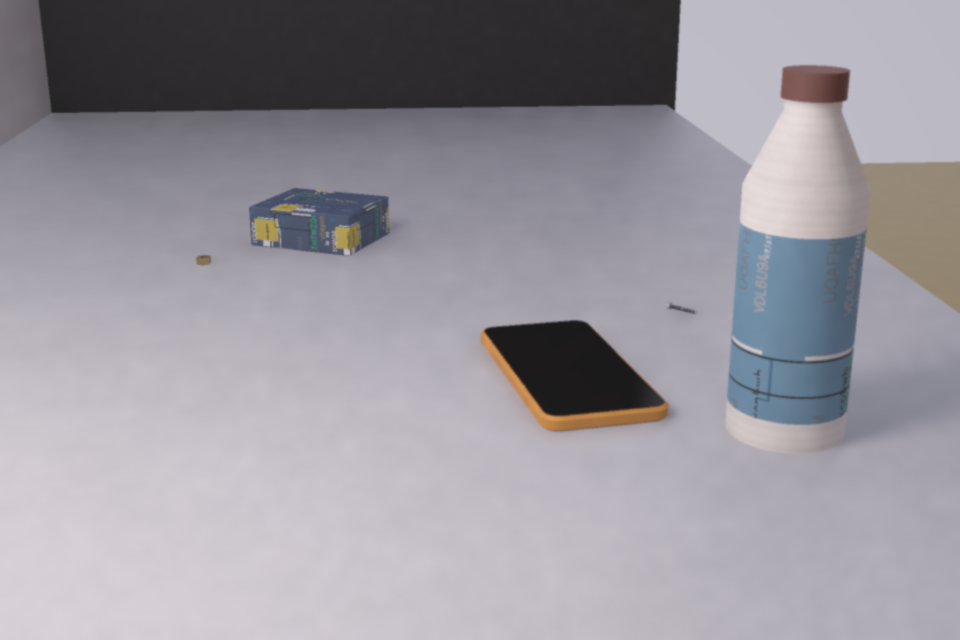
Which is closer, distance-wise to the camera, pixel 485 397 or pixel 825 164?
pixel 825 164

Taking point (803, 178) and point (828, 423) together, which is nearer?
point (803, 178)

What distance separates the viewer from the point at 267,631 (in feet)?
1.451

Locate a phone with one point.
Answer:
(572, 376)

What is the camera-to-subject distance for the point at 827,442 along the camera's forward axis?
1.926ft

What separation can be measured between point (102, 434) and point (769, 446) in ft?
1.079

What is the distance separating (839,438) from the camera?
59.3cm

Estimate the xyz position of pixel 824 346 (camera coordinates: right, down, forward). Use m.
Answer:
(0.161, 0.012, 0.568)

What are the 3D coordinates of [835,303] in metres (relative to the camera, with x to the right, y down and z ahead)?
(0.165, -0.008, 0.562)

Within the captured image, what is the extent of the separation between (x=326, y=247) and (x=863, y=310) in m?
0.388

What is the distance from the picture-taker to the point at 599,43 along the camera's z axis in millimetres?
1546

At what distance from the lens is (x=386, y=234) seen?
96.4cm

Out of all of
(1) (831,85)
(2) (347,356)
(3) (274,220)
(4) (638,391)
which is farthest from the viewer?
(3) (274,220)

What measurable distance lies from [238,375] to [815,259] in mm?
321

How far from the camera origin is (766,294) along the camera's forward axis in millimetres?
566

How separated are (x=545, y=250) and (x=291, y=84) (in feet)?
2.352

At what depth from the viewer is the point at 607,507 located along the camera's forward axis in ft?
1.747

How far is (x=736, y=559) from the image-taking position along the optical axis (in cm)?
49.1
